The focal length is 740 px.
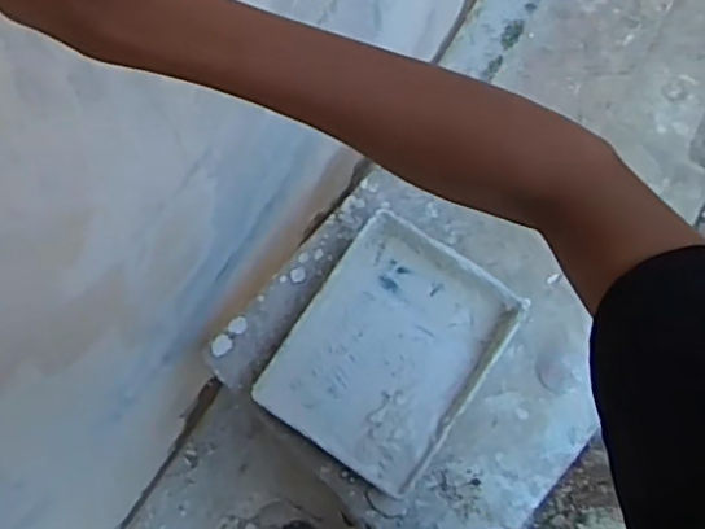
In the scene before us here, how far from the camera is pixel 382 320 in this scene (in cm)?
119.4

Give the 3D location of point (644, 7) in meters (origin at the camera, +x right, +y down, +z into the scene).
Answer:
(0.794, -0.699, 2.016)

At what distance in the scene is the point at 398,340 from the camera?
119.1 centimetres

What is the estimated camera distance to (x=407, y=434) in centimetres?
114.4

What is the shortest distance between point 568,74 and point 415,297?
1021mm

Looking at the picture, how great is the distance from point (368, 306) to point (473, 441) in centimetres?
27.1

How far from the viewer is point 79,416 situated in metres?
0.984

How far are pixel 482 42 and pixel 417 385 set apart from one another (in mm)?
1133

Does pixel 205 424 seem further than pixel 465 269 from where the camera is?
Yes

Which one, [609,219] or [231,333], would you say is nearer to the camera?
[609,219]

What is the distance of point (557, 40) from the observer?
1.952 m

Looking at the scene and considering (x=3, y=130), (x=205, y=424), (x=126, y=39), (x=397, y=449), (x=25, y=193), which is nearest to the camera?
(x=126, y=39)

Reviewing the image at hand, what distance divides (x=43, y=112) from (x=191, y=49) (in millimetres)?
265

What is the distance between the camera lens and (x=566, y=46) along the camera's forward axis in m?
1.951

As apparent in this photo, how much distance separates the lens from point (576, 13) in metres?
1.983

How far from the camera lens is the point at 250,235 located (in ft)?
4.079

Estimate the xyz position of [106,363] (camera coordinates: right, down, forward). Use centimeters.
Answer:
(-32.3, 13.0, 97.6)

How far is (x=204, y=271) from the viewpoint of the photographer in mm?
1122

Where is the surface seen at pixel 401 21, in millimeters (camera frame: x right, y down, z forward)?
(89, -447, 1365)

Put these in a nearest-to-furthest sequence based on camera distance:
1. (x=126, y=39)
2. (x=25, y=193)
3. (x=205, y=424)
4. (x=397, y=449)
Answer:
1. (x=126, y=39)
2. (x=25, y=193)
3. (x=397, y=449)
4. (x=205, y=424)

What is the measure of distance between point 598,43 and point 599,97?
6.13 inches

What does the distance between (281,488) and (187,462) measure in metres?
0.219

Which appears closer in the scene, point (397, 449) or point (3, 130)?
point (3, 130)
